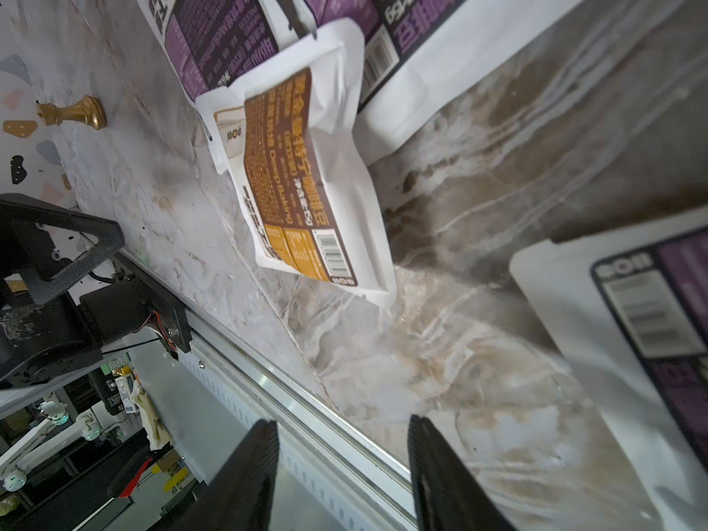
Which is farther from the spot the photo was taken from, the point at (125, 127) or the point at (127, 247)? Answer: the point at (127, 247)
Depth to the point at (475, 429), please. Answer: 14.2 centimeters
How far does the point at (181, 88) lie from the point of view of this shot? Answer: 19.2 centimeters
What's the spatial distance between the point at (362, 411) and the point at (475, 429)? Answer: 7.4 centimeters
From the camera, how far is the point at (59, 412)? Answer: 97.4 centimeters
